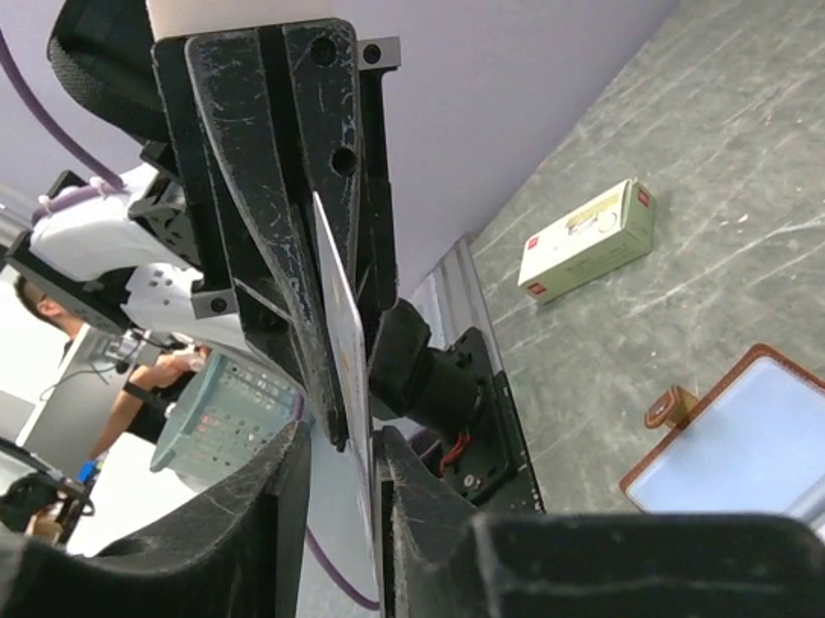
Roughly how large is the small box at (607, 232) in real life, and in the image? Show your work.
Actual size ≈ 12.2 cm
Edges: (519, 286), (656, 204)
Size in pixels = √((656 - 519)² + (286 - 204)²) = 160 px
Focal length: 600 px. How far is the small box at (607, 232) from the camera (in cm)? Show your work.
Depth = focal length · actual size / size in pixels = 600 · 12.2 / 160 = 45.8 cm
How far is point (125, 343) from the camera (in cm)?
103.9
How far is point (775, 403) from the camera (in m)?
0.276
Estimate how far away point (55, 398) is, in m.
0.956
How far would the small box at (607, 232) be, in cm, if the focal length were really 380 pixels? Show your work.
Depth = focal length · actual size / size in pixels = 380 · 12.2 / 160 = 29.0 cm
